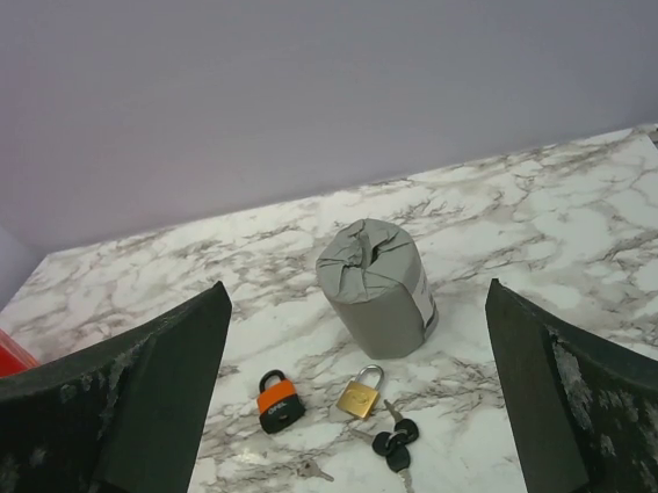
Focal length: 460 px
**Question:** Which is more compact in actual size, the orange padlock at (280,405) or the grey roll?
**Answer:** The orange padlock.

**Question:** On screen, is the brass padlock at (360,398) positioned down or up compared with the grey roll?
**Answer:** Down.

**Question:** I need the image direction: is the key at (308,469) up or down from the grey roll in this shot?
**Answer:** Down.

